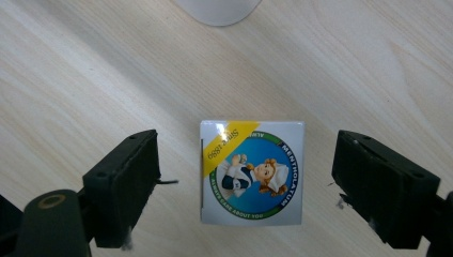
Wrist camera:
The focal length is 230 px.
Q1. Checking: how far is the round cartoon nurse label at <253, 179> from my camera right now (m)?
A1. 0.099

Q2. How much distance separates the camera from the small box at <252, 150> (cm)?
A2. 9.8

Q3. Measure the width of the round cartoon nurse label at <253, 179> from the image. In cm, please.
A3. 3.8

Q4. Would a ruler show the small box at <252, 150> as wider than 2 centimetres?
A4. yes

